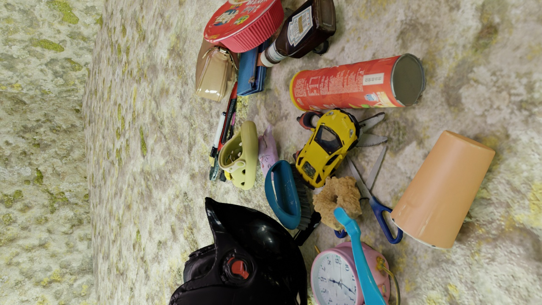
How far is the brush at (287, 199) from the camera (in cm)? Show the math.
Opposite edges: (272, 166), (305, 229)
Actual size across the line of sight ≈ 12.8 cm
Size in pixels = √((305 − 272)² + (229 − 166)²) = 71 px
Focal length ≈ 390 px
Distance = focal length × actual size ÷ size in pixels = 390 × 12.8 ÷ 71 = 70.3 cm
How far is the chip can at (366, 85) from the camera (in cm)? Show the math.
Opposite edges: (290, 98), (424, 77)
Actual size across the line of sight ≈ 20.6 cm
Size in pixels = √((424 − 290)² + (98 − 77)²) = 136 px
Distance = focal length × actual size ÷ size in pixels = 390 × 20.6 ÷ 136 = 59.1 cm
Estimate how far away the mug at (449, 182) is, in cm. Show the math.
Opposite edges: (465, 136), (417, 240)
Actual size across the line of sight ≈ 13.4 cm
Size in pixels = √((465 − 417)² + (240 − 136)²) = 115 px
Distance = focal length × actual size ÷ size in pixels = 390 × 13.4 ÷ 115 = 45.4 cm
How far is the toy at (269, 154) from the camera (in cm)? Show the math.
Opposite edges: (269, 125), (265, 177)
Actual size across the line of sight ≈ 10.6 cm
Size in pixels = √((269 − 265)² + (177 − 125)²) = 52 px
Distance = focal length × actual size ÷ size in pixels = 390 × 10.6 ÷ 52 = 79.5 cm
